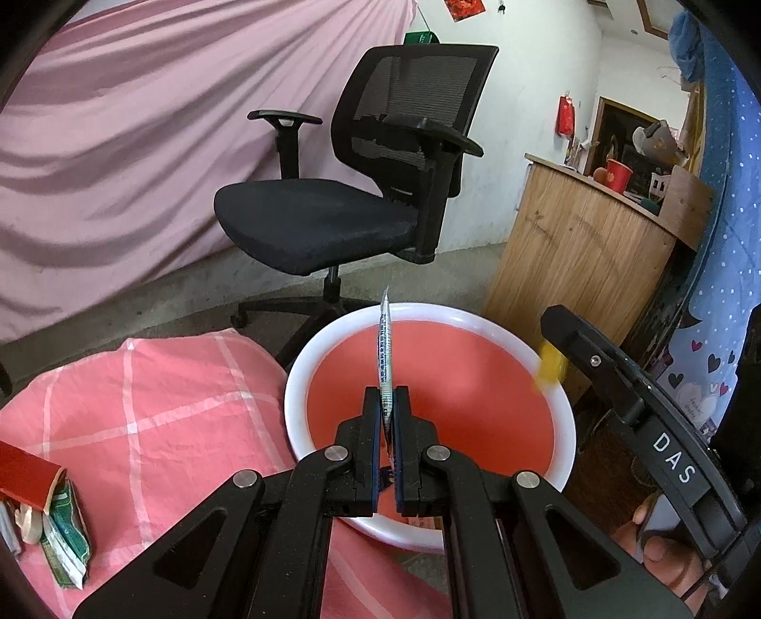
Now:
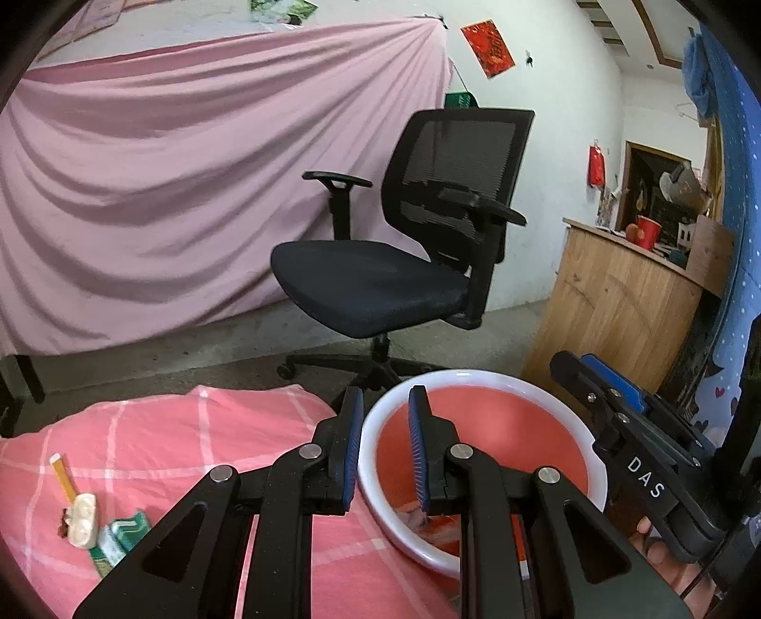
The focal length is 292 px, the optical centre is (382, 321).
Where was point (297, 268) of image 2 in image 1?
[238, 208]
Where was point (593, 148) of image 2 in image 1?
[564, 98]
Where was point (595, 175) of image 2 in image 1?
[564, 125]
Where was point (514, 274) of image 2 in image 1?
[475, 215]
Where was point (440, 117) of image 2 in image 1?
[398, 53]
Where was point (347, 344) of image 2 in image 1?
[301, 287]
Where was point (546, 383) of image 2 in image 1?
[508, 321]
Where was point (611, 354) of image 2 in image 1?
[576, 297]
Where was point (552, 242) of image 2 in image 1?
[515, 185]
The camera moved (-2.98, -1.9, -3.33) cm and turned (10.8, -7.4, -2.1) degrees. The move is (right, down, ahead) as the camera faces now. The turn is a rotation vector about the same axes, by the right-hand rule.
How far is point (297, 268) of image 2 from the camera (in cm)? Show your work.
In image 1: (238, 208)
Lens distortion: too large to triangulate
Depth by eye ≈ 62.2 cm
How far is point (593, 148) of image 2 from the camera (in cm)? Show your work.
In image 1: (564, 98)
Lens distortion: too large to triangulate
Depth by eye ≈ 174.6 cm
